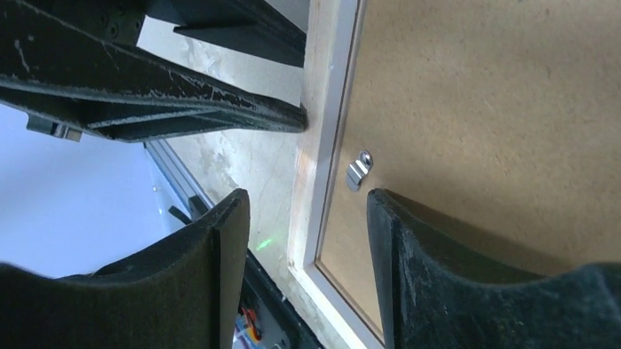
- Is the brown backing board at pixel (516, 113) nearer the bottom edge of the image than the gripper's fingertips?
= no
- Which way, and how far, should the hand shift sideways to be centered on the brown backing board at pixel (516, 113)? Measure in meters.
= right by 0.053
